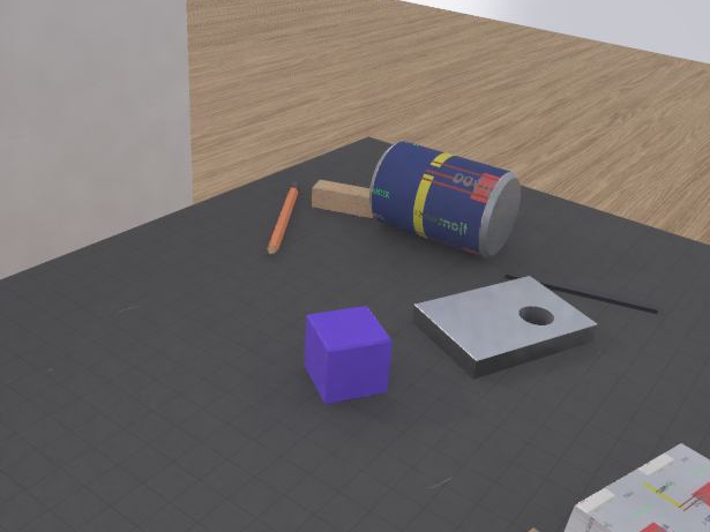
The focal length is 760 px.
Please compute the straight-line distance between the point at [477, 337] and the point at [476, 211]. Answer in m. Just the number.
0.13
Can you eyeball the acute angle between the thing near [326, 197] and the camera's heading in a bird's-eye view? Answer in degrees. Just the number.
76
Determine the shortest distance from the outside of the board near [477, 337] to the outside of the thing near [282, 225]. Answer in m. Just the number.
0.13
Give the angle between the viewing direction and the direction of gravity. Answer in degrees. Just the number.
61
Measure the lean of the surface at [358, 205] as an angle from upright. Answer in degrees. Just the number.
0
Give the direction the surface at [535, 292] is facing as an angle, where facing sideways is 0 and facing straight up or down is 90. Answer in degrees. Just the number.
90
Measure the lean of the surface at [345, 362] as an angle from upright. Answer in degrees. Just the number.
0
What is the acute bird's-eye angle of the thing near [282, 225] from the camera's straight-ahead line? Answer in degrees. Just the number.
2
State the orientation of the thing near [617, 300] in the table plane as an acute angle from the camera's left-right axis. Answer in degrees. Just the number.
21
